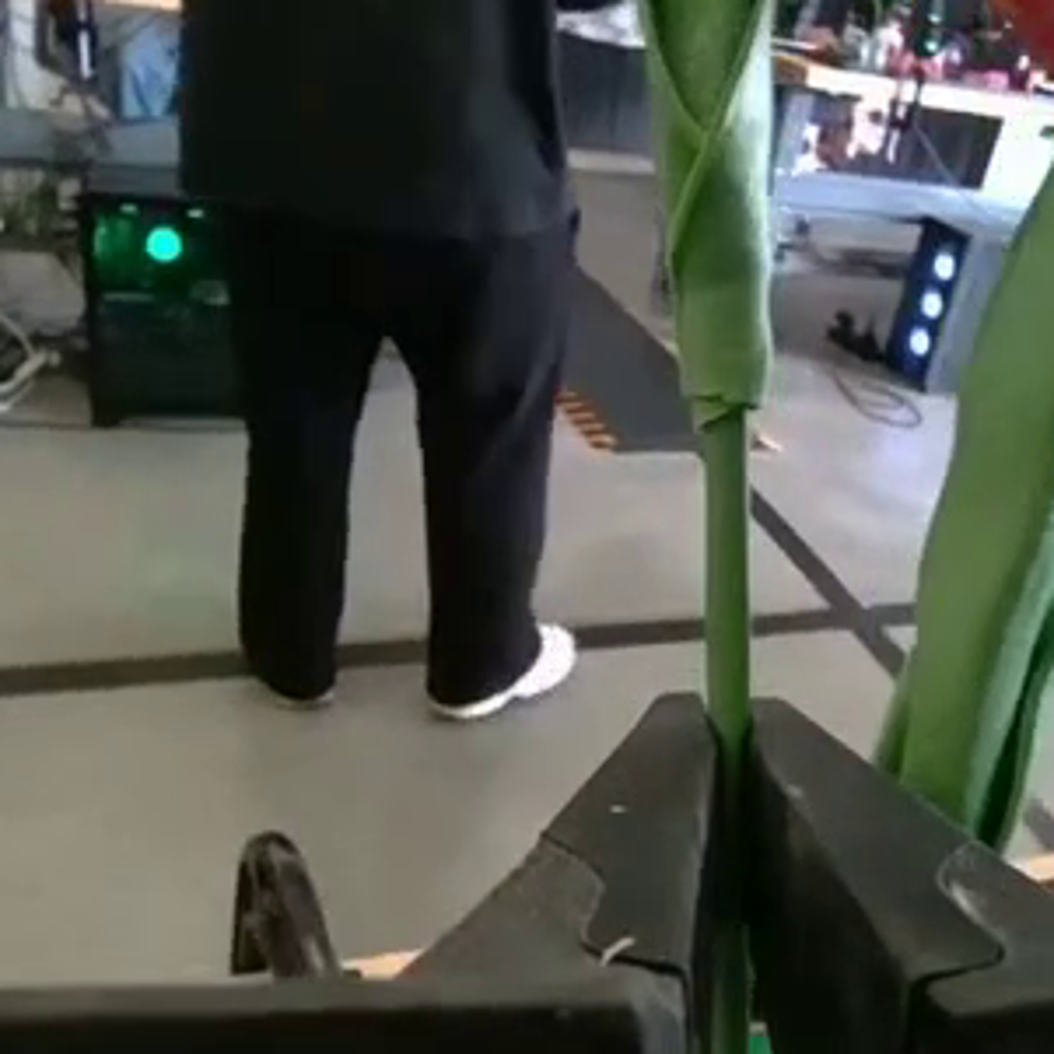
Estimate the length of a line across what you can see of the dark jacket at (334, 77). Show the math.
Actual span ≈ 39.4 cm
Opposite edges: (183, 77), (555, 77)
Apparent span = 555 − 183 = 372 px
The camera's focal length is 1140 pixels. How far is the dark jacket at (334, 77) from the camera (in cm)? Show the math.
Distance from the camera = focal length × actual span / apparent span = 1140 × 39.4 / 372 = 120.7 cm
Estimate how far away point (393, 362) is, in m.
2.99
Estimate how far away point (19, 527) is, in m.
2.06
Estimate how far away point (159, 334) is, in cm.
242.7
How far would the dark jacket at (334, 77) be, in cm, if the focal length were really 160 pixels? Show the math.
Distance from the camera = focal length × actual span / apparent span = 160 × 39.4 / 372 = 16.9 cm
